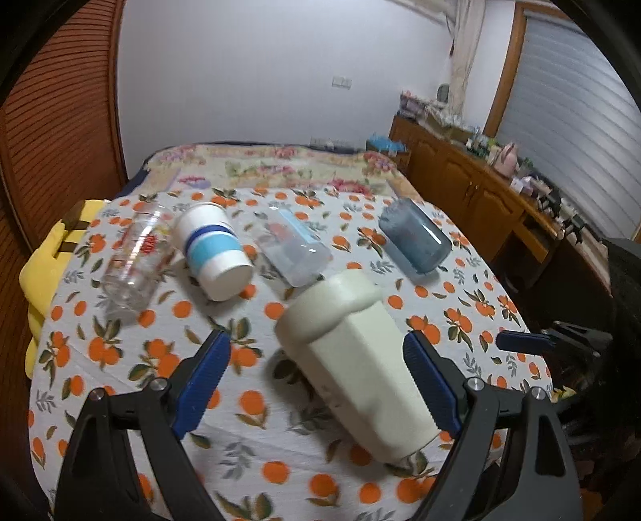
> What is the direct line distance between the surface at (422, 122) and the surface at (192, 246)?
2076 mm
> Guess how far the surface at (398, 298) is from the lens.
284 mm
> If you measured straight from the surface at (398, 298) to the surface at (294, 264) with a ruler, what would you get?
133 mm
